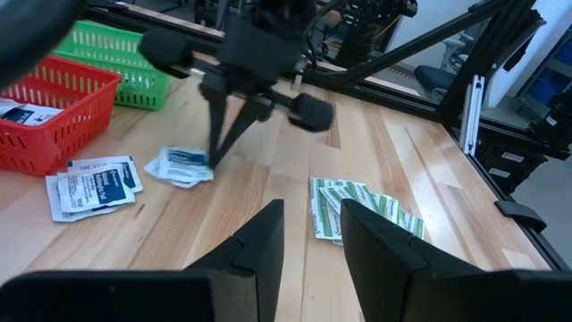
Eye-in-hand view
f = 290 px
If the gripper's fingertips are the origin and the axes are the camera's (x forward, y right, z down), what are the small white packet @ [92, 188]'s coordinates in mm?
=> (123, -168, 1)
